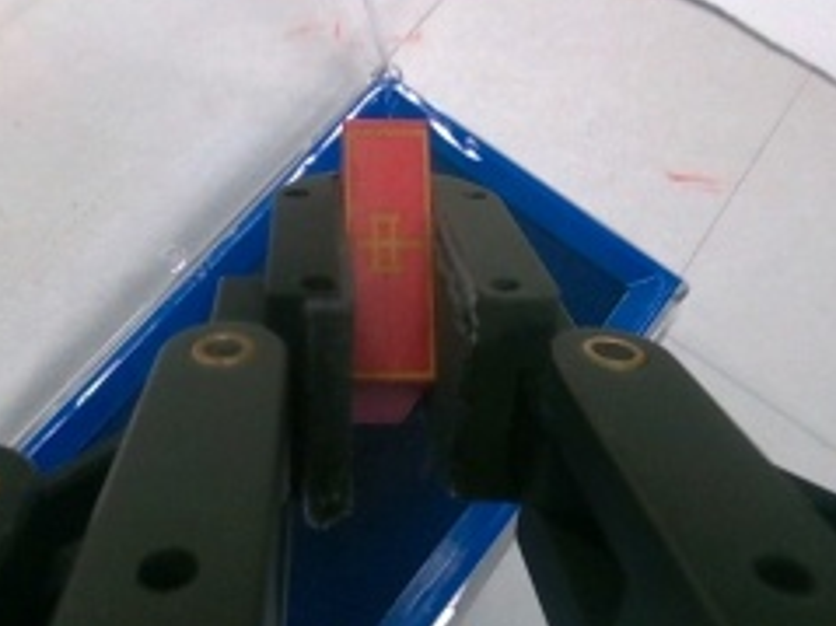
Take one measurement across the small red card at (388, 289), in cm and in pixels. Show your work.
Physical size ~ 4.3 cm
Endpoints: (385, 119), (391, 420)
Size in the image = sqrt((391 - 385)**2 + (420 - 119)**2) = 301 px
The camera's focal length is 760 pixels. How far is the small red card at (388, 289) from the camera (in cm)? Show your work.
Depth = focal length * physical size / size in the image = 760 * 4.3 / 301 = 10.9 cm
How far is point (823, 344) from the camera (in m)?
0.175
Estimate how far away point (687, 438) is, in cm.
6.8
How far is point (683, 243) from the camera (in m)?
0.183
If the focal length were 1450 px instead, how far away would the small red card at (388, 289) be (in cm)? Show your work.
Depth = focal length * physical size / size in the image = 1450 * 4.3 / 301 = 20.7 cm
